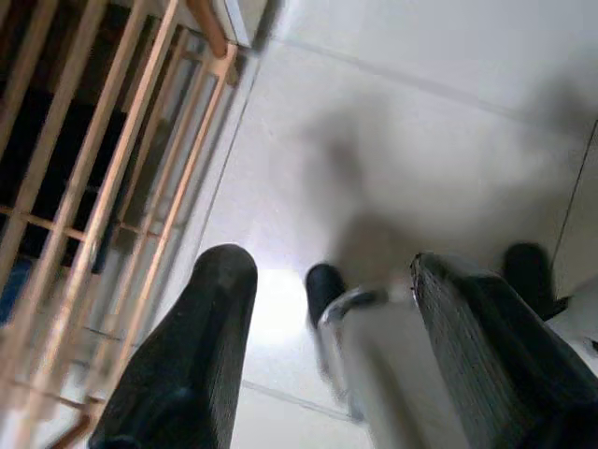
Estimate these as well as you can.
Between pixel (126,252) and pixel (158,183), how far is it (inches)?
About 4.8 inches

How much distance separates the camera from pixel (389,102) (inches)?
About 25.1 inches

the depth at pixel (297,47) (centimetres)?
About 64.2 centimetres

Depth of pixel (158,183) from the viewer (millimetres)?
About 612 millimetres

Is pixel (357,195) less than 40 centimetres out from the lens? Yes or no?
No

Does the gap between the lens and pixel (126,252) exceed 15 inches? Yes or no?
Yes

